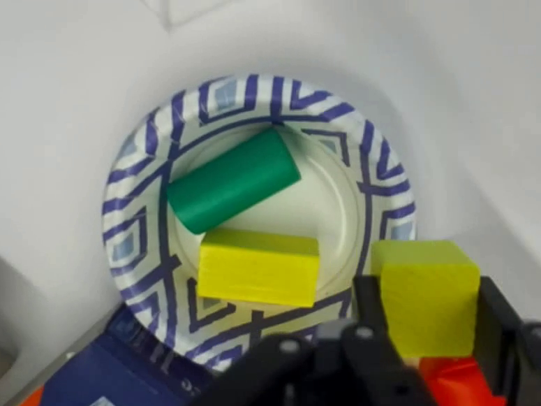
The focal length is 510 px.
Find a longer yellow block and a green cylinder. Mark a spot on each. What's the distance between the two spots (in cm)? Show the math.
Longer yellow block: at (257, 270), depth ≈ 26.4 cm
Green cylinder: at (233, 179), depth ≈ 24.8 cm
Gap in the image plane ≈ 4.6 cm
Depth gap = 26.4 − 24.8 = 1.6 cm
Total distance = √(gap in the image plane² + depth gap²) = √(4.6² + 1.6²) = 4.9 cm
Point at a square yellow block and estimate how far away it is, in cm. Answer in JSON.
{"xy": [428, 308], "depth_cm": 15.7}
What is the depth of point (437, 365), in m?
0.29
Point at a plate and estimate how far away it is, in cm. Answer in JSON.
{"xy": [308, 209], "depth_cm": 28.1}
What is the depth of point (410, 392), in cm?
9.6
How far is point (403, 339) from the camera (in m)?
0.16
